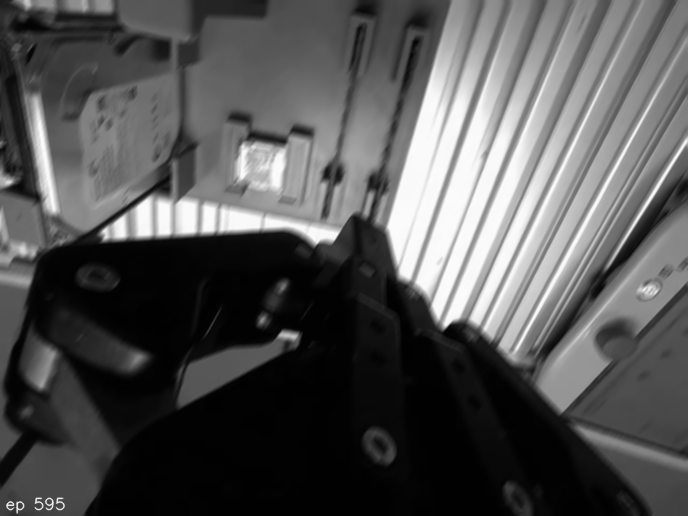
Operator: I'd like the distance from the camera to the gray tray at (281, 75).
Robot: 29.8 centimeters, roughly.
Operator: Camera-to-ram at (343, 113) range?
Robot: 30.8 centimeters, roughly.
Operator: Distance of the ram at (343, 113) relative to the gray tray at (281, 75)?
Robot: Roughly 5.1 centimeters.
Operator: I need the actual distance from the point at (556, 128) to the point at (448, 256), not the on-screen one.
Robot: About 13.0 centimeters apart.
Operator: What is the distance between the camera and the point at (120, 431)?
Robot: 6.5 centimeters.
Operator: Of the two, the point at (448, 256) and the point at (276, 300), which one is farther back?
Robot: the point at (448, 256)
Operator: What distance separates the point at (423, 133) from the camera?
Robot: Approximately 32.0 centimeters.
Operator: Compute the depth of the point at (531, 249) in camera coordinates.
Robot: Roughly 36.5 centimeters.
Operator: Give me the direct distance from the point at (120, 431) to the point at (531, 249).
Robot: That's roughly 36.1 centimeters.
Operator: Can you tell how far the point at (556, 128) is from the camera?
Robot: Approximately 31.3 centimeters.
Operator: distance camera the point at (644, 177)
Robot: Its depth is about 32.9 centimeters.
